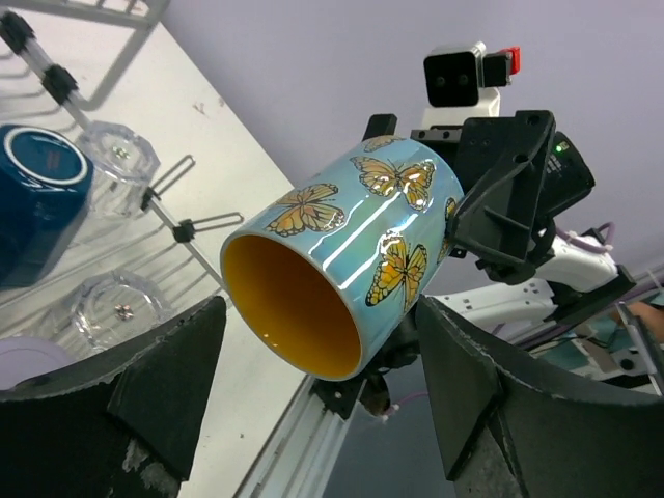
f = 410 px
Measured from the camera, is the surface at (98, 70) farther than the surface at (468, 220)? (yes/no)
yes
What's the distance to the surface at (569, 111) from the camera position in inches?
I'd estimate 26.8 inches.
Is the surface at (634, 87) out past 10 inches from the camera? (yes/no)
yes
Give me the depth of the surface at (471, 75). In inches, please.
11.6 inches, roughly.
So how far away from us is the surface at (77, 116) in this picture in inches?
16.6 inches from the camera.
